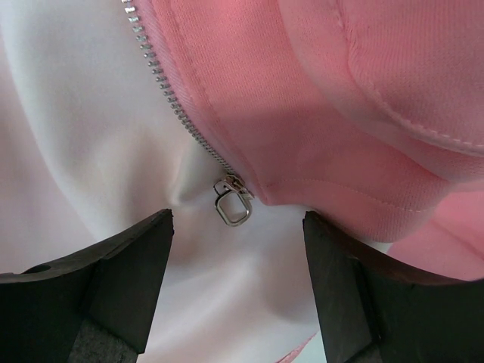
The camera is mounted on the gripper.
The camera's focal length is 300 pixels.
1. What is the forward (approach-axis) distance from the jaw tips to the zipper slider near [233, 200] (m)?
0.013 metres
